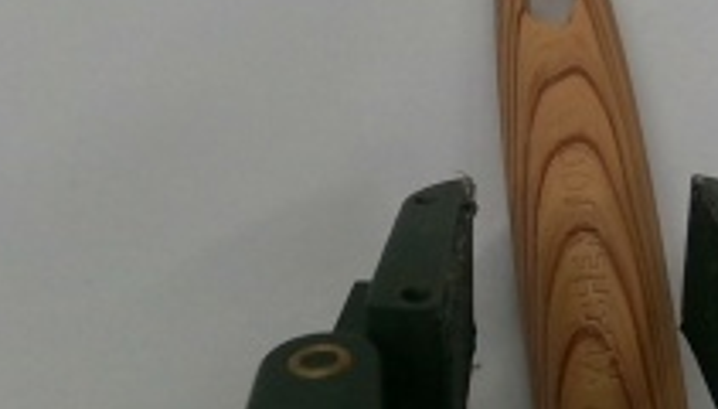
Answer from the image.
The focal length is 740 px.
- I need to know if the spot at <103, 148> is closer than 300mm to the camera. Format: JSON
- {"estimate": true}
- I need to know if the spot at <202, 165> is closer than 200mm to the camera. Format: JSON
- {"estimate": true}
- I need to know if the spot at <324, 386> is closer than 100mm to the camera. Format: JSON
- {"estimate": true}
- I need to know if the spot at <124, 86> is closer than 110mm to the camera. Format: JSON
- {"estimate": false}
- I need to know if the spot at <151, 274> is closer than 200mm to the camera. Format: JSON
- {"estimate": true}
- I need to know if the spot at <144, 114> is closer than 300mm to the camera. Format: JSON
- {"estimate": true}
